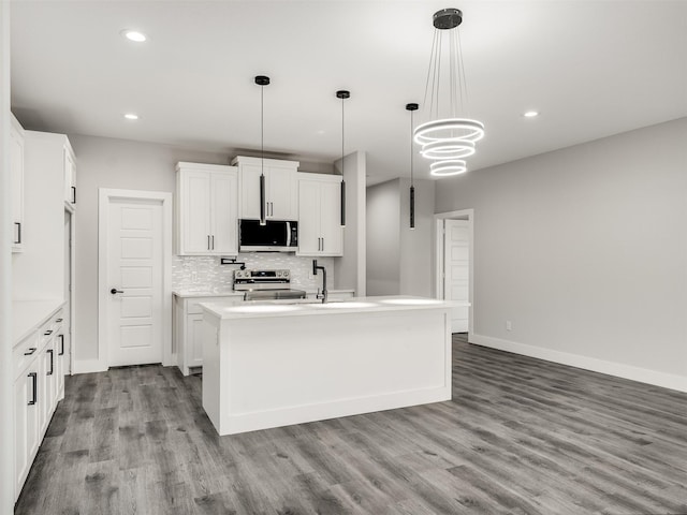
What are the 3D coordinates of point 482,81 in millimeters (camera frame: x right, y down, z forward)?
(1111, -1411, 3713)

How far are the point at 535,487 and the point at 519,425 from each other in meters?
1.03

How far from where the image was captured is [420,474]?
9.12 ft

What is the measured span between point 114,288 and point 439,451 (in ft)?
13.8

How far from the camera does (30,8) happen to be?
2.68m

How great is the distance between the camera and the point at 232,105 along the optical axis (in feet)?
14.1

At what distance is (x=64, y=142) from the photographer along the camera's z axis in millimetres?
4305

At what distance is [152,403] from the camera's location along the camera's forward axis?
163 inches

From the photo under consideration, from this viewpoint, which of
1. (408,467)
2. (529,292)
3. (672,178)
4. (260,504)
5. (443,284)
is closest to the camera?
(260,504)

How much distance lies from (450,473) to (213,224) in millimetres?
4018

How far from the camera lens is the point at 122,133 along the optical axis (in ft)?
17.2

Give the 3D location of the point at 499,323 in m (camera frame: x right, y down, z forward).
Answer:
(2.27, 0.96, 6.76)

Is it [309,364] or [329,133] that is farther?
[329,133]

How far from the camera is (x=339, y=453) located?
3.10 metres

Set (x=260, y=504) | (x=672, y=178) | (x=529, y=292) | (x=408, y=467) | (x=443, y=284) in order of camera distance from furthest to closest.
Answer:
(x=443, y=284), (x=529, y=292), (x=672, y=178), (x=408, y=467), (x=260, y=504)

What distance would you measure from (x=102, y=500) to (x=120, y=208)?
12.6 ft

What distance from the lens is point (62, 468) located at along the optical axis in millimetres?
2857

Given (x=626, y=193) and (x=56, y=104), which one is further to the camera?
(x=626, y=193)

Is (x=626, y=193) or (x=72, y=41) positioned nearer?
(x=72, y=41)

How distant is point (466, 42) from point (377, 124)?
6.29ft

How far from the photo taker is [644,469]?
2848 millimetres

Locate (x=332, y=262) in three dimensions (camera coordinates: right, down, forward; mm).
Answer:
(-160, 69, 6598)

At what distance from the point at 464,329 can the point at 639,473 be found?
543 centimetres
